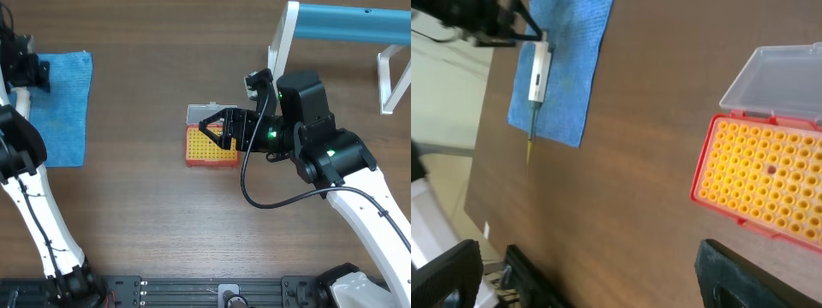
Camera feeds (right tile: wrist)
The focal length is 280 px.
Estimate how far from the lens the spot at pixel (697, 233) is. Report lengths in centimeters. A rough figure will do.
33
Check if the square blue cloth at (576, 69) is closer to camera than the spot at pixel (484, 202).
Yes.
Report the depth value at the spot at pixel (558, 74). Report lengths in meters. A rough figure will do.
0.55
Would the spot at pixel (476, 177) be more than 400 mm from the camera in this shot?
Yes.
